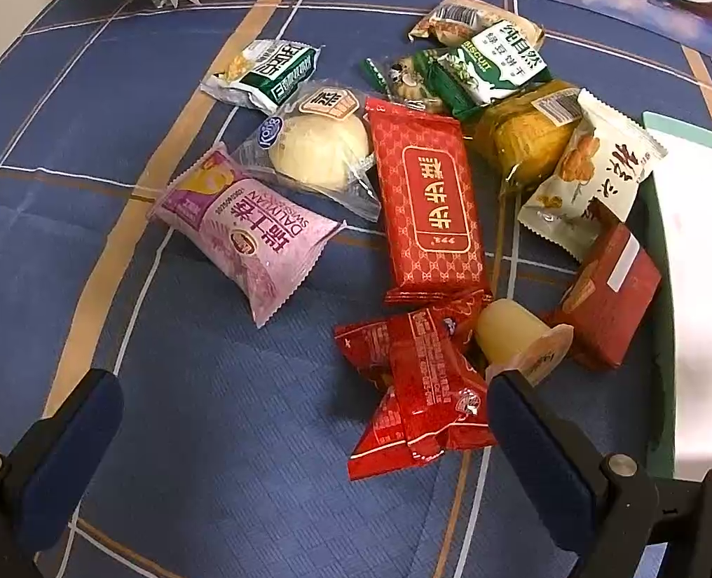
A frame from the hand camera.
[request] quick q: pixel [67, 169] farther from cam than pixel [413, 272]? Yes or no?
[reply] Yes.
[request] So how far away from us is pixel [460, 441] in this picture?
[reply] Roughly 16.1 cm.
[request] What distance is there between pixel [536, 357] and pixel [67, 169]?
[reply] Roughly 34.3 cm.
